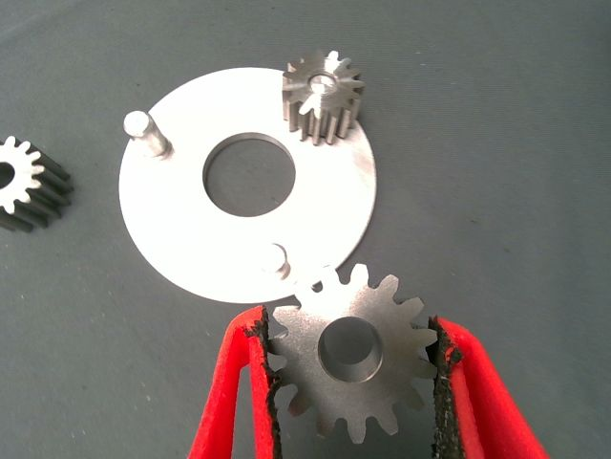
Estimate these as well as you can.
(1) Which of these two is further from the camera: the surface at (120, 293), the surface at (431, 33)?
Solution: surface at (431, 33)
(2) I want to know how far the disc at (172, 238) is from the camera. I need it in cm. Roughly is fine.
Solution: 19
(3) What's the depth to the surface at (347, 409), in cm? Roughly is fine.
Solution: 8
